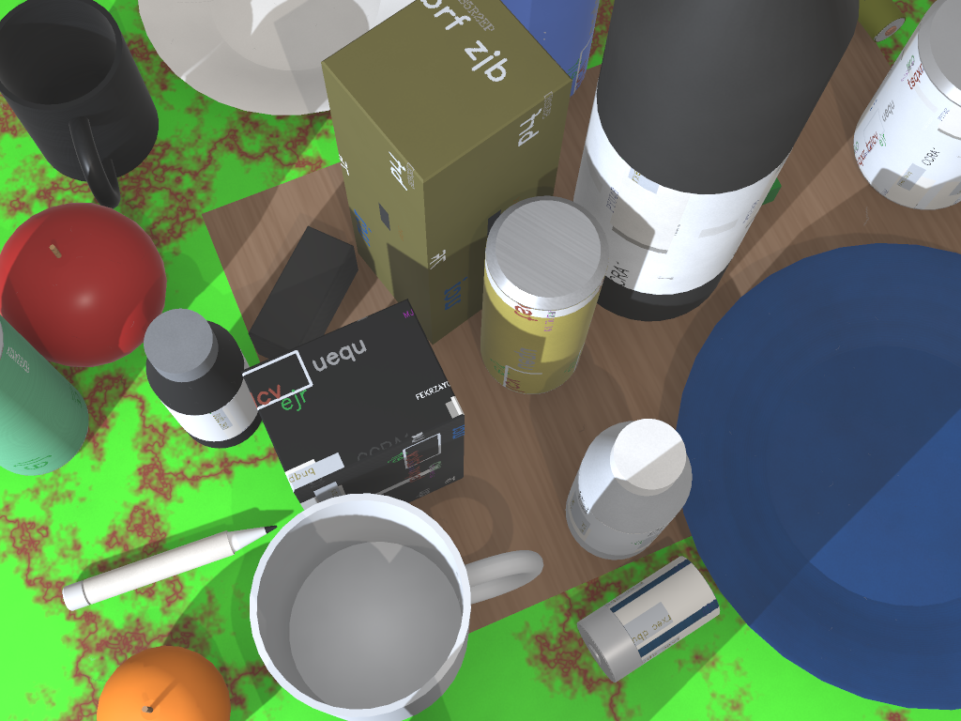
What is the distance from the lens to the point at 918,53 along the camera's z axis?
592 millimetres

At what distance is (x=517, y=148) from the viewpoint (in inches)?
19.87

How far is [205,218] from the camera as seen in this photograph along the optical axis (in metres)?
0.67

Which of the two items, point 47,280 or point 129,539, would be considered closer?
point 47,280

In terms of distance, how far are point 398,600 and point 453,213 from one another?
20.3 cm

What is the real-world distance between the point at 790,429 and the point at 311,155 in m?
0.30

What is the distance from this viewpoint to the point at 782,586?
23.79 inches

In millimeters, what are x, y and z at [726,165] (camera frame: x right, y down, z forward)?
(97, -77, 487)

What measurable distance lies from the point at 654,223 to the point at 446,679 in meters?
0.22

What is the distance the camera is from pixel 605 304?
2.146 feet

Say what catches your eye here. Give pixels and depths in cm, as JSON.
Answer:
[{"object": "block", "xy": [305, 294], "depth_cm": 62.3}, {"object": "mug", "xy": [371, 605], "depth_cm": 60.5}]

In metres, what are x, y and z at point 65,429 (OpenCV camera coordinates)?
(-0.202, 0.034, 0.600)

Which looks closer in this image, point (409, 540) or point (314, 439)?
point (314, 439)

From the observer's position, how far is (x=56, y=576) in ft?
2.00

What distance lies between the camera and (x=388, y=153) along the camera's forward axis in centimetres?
48.4

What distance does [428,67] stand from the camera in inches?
19.05

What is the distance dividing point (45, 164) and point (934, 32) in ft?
1.54

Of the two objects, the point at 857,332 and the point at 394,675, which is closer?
the point at 394,675
